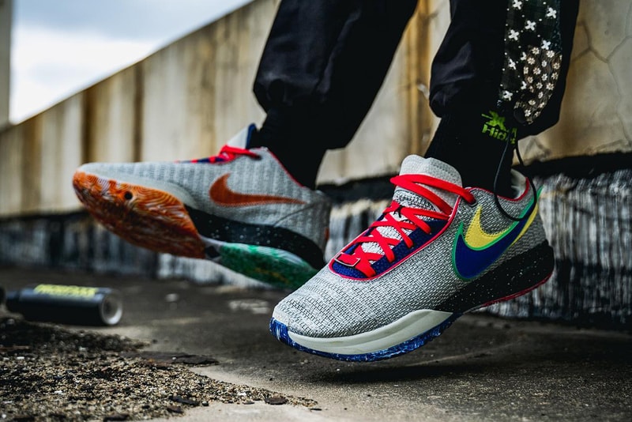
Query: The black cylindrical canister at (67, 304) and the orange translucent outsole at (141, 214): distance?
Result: 29.4 centimeters
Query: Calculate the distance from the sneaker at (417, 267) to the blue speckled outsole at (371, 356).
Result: 9.2 centimeters
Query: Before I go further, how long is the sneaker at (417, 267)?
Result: 26.9 centimeters
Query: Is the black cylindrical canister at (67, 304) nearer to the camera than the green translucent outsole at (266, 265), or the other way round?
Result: the green translucent outsole
